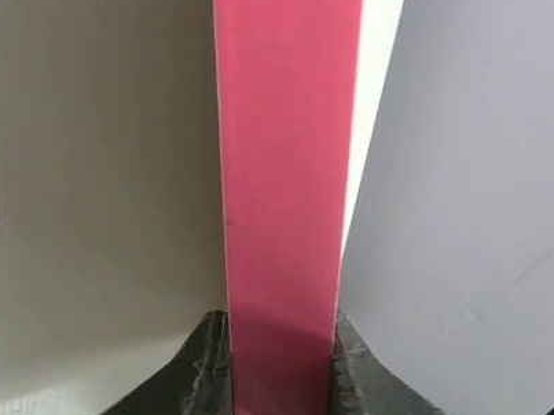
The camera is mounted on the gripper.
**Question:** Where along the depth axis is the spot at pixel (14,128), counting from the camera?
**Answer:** ~27.0 cm.

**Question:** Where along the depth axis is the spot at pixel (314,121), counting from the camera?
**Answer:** ~8.8 cm.

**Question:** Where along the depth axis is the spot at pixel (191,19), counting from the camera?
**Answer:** ~35.2 cm.

